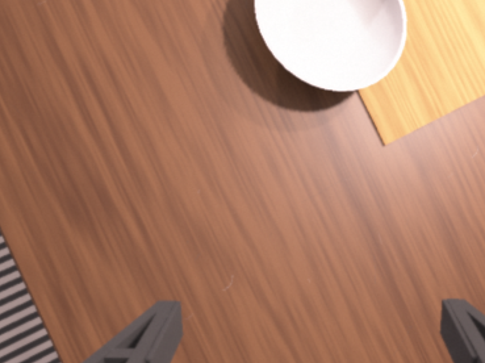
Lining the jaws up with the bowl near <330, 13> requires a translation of 0.02 meters to the right and 0.10 meters up.
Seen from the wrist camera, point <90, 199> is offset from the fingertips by 0.16 meters to the left.
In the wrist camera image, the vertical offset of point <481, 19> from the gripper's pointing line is 0.10 meters up.
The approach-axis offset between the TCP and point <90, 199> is 0.22 meters.
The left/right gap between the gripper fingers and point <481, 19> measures 0.17 meters to the right.
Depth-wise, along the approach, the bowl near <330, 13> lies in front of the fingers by 0.33 meters.
